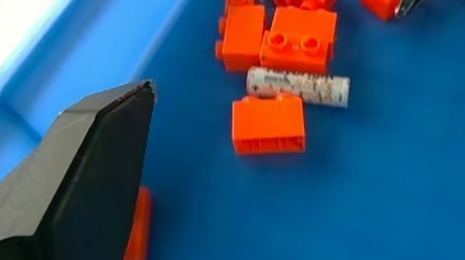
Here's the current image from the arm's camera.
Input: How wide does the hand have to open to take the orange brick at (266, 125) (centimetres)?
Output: 2.9 centimetres.
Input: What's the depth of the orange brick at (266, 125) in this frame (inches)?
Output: 8.1 inches.
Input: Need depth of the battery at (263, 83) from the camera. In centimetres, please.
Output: 21.8 centimetres.
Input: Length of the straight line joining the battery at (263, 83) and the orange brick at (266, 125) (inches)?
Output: 0.8 inches.
